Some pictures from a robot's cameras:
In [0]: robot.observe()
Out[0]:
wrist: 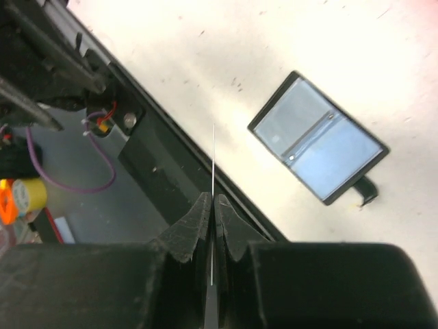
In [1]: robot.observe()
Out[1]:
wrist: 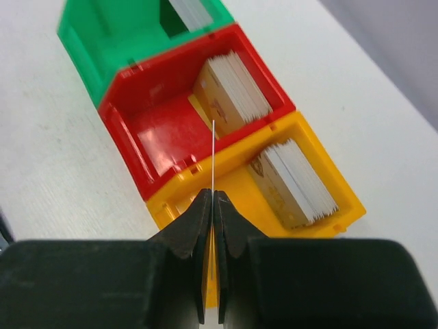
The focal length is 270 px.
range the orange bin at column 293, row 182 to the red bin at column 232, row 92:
4.7 in
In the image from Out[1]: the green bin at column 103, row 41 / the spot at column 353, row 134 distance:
14.2 in
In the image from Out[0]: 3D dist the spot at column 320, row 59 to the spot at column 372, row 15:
2.8 in
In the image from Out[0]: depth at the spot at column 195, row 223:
3.8 in
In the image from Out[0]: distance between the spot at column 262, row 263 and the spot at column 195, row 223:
2.5 in
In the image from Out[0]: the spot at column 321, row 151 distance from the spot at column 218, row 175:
6.5 in
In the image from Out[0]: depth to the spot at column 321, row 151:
13.8 in
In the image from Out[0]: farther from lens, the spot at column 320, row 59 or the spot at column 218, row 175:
the spot at column 218, row 175
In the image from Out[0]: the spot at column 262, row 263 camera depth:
1.4 in
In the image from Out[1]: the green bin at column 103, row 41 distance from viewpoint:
14.0 in
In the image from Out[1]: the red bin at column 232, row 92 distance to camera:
11.9 in
